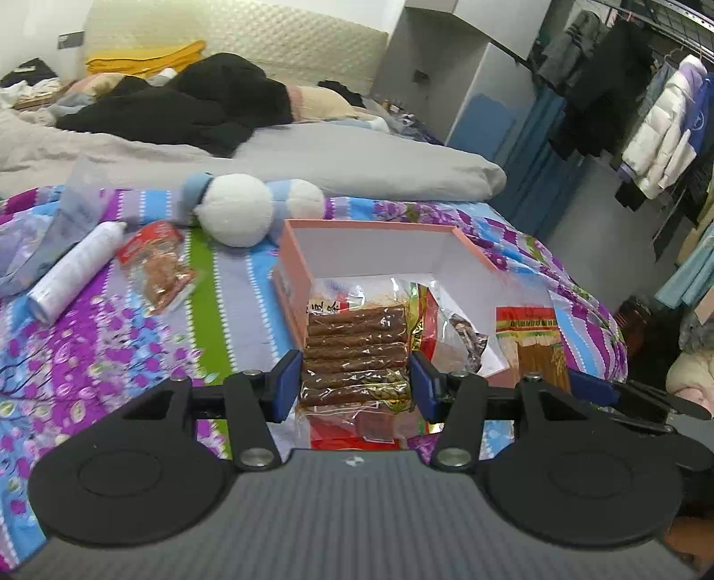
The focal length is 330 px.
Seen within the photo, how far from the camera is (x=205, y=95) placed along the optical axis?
0.770 metres

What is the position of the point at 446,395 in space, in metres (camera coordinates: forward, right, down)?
(0.104, 0.030, 0.038)

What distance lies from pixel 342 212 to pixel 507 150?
7.255 feet

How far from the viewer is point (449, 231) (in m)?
0.632

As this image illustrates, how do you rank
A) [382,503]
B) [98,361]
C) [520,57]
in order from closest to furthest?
1. [382,503]
2. [98,361]
3. [520,57]

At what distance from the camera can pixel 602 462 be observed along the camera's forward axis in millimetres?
47

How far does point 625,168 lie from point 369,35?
166.1cm

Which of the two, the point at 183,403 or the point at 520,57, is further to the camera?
the point at 520,57

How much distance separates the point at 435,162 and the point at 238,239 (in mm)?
779

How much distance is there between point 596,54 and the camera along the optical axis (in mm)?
958

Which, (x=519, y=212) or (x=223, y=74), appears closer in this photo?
(x=223, y=74)

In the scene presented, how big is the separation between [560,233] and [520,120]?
3.088 feet

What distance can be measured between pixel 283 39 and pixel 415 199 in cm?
141.5

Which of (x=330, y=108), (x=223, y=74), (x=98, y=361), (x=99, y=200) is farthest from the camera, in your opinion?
(x=330, y=108)

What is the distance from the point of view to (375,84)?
1987mm

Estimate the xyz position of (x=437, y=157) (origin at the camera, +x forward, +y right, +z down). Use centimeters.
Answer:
(111.2, 28.6, -43.9)

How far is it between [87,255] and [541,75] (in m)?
1.905

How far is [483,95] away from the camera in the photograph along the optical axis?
1.752 metres

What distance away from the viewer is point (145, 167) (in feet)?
1.870

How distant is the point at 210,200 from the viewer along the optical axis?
516 millimetres

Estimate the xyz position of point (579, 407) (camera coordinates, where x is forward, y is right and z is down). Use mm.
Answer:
(74, 63, 36)

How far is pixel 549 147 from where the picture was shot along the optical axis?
2105 mm

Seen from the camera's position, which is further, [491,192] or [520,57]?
[520,57]
